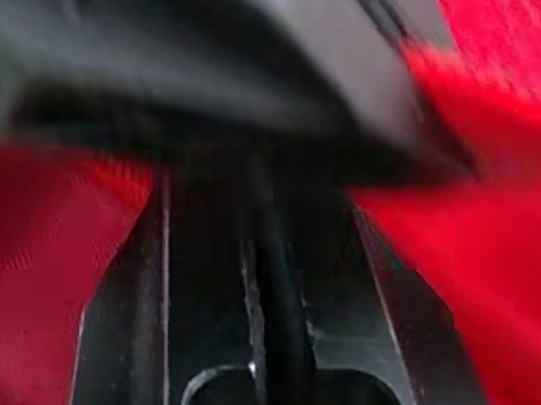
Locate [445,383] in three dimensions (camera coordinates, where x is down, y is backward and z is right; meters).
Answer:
(0.014, -0.064, 0.014)

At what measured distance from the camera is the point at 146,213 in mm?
74

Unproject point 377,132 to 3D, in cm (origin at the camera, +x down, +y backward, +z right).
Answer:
(-0.6, -6.4, 0.9)

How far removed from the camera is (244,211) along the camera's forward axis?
0.070 metres

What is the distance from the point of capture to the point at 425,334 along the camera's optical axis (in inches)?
2.66

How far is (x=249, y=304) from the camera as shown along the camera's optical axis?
66 mm

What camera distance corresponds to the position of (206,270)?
0.067 m

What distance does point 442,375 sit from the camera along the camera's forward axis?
65 mm

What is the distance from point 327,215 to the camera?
0.073 meters

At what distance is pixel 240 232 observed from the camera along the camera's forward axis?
70 mm

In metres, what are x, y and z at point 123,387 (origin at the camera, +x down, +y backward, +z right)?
(0.015, -0.060, -0.012)

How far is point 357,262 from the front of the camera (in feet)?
0.234
